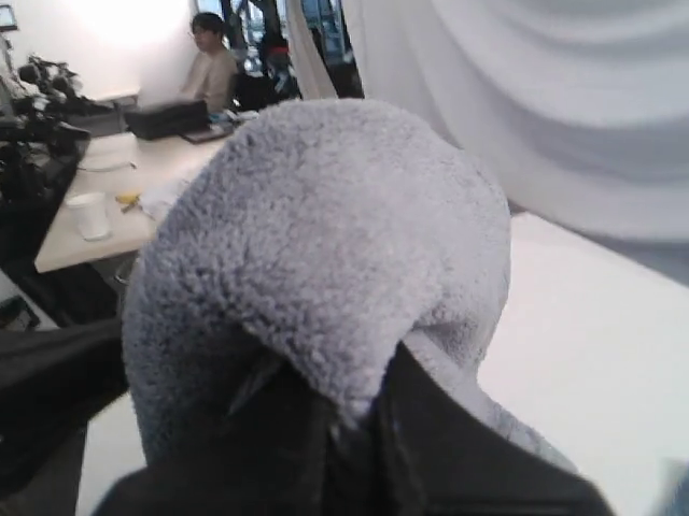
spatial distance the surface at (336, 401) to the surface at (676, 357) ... 584 millimeters
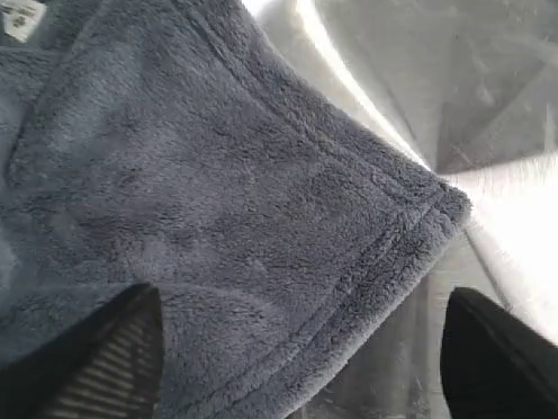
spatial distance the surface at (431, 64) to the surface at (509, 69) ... 34 millimeters
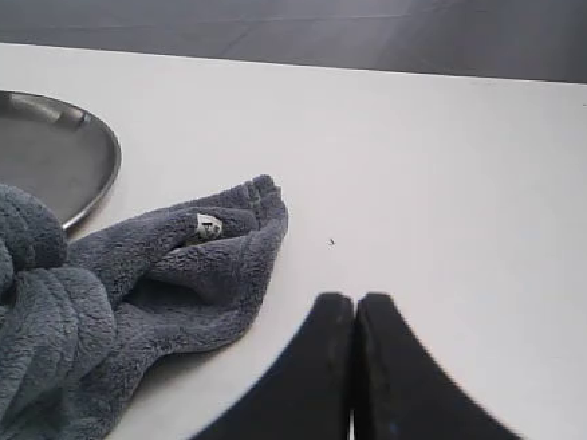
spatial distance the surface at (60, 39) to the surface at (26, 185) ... 792 millimeters
